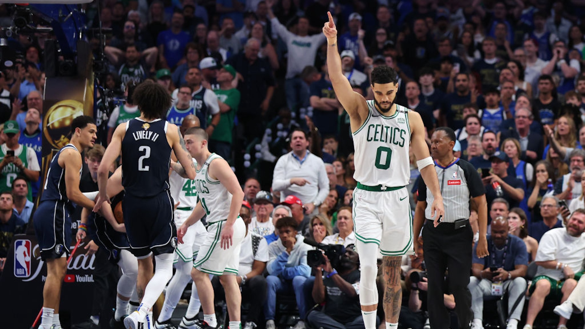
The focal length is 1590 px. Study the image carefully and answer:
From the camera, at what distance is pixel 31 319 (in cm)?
1903

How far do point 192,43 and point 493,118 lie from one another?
5.96 meters

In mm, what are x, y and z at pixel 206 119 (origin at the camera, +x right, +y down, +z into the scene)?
(-1368, -717, 25205)

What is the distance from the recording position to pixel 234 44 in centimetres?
3049

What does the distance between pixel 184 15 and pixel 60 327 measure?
15.8 meters

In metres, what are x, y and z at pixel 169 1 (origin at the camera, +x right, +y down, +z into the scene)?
(-2.55, -3.38, 32.98)

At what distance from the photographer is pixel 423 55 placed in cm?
3008

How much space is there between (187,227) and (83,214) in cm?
199

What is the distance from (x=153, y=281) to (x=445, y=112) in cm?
1267

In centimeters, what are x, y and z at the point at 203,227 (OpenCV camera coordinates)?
(-102, 72, 1813)

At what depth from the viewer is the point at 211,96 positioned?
25.4 meters

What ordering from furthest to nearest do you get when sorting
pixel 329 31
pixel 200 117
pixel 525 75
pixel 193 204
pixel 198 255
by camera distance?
pixel 525 75 > pixel 200 117 > pixel 193 204 > pixel 198 255 > pixel 329 31

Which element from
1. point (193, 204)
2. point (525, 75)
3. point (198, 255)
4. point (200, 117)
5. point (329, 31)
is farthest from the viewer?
point (525, 75)

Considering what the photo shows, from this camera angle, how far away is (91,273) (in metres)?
19.2

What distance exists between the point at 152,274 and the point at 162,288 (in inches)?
46.6

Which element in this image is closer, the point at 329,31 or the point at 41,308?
the point at 329,31

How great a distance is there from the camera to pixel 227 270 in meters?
15.8

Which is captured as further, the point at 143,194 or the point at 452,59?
the point at 452,59

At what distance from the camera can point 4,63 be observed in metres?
20.6

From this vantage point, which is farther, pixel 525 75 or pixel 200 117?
pixel 525 75

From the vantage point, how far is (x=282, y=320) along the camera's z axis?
66.1ft

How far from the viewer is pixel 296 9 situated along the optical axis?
32092 mm

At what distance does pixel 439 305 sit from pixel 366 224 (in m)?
2.70
